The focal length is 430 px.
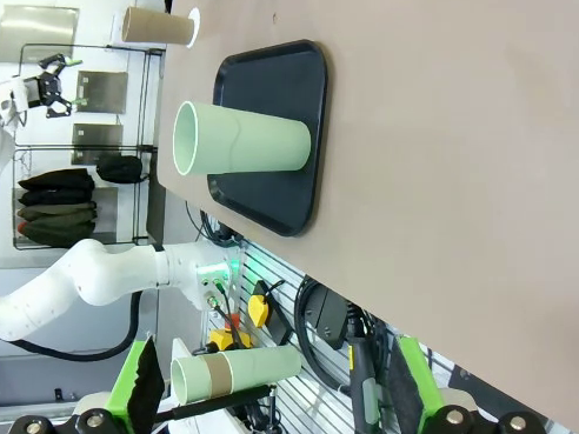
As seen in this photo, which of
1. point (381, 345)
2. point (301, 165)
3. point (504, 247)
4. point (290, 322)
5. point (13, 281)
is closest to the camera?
point (504, 247)

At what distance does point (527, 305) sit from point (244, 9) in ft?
2.132

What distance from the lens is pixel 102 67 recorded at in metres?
3.834

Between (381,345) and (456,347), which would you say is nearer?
(456,347)

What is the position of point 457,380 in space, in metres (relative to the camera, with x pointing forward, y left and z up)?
(0.497, -0.221, -0.210)

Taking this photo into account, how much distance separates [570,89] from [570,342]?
0.622ft

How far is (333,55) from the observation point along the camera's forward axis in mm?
499

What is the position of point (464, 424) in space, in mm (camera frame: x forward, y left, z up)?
(92, -45, -52)

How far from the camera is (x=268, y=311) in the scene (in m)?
0.894

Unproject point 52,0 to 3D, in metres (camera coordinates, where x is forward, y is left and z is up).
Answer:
(3.353, 2.297, 2.174)

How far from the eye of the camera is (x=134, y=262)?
37.19 inches

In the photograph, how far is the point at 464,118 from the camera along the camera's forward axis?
0.350 metres

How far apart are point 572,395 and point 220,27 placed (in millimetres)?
814

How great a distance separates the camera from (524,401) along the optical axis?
0.292 m

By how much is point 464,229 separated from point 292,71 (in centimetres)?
33.8

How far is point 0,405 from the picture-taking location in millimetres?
3914

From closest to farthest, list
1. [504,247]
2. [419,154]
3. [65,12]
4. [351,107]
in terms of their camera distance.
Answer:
[504,247]
[419,154]
[351,107]
[65,12]

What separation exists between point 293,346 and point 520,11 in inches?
28.76

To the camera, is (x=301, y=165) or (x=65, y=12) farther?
(x=65, y=12)

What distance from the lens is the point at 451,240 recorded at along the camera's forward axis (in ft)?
1.201

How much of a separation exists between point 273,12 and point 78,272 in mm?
678

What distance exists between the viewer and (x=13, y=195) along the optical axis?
364.8 cm

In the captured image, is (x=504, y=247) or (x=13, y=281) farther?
(x=13, y=281)
